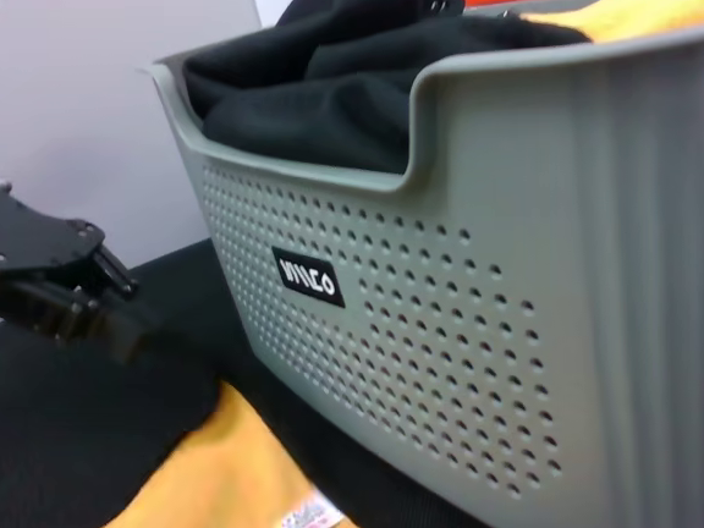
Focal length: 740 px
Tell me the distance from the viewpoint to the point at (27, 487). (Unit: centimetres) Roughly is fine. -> 42cm.
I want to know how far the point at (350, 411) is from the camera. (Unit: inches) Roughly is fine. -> 14in.
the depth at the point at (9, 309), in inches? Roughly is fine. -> 15in.
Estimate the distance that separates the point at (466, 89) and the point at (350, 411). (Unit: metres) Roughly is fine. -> 0.20m.
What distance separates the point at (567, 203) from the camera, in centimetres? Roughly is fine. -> 20cm.
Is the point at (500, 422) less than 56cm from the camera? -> Yep.
